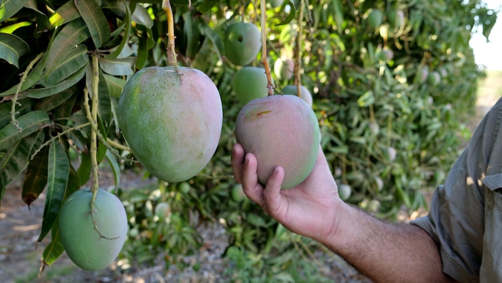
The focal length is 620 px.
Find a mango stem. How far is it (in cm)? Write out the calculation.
Location: (95, 140)
Endpoints: (94, 54), (99, 238)
Apparent size = sqrt((99 - 94)^2 + (238 - 54)^2) = 184 px
True size: about 23.1 cm
Distance from the camera = focal length * true size / apparent size = 620 * 23.1 / 184 = 77.8 cm
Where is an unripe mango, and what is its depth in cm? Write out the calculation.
Location: (171, 120)
Endpoints: (157, 66), (186, 178)
Apparent size = sqrt((186 - 157)^2 + (178 - 66)^2) = 116 px
True size: about 11.9 cm
Distance from the camera = focal length * true size / apparent size = 620 * 11.9 / 116 = 63.6 cm
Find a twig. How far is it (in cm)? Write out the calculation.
Location: (19, 90)
Endpoints: (11, 123), (40, 53)
Apparent size = sqrt((40 - 11)^2 + (123 - 53)^2) = 76 px
True size: about 8.4 cm
Distance from the camera = focal length * true size / apparent size = 620 * 8.4 / 76 = 68.5 cm
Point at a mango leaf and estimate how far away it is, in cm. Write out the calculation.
Location: (55, 186)
Endpoints: (41, 241), (60, 143)
Apparent size = sqrt((60 - 41)^2 + (241 - 143)^2) = 100 px
True size: about 13.2 cm
Distance from the camera = focal length * true size / apparent size = 620 * 13.2 / 100 = 81.8 cm
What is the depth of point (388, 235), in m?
1.07
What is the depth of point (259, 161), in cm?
74.6
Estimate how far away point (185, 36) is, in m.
0.98
